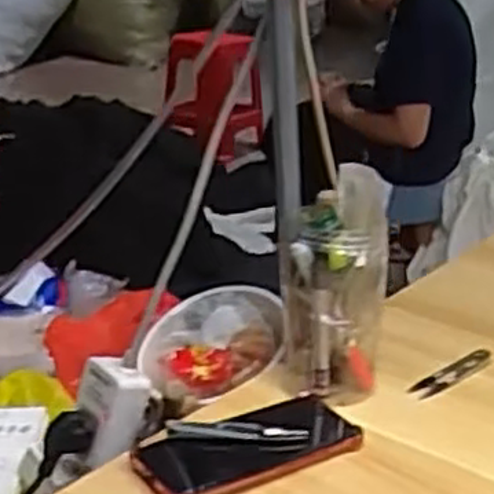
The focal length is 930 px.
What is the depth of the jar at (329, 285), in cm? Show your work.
Edge pixels: (342, 164), (342, 405)
Real size ≈ 20.0 cm
Size in the image = 405 - 164 = 241 px
Distance from the camera = focal length * real size / size in the image = 930 * 20.0 / 241 = 77.2 cm
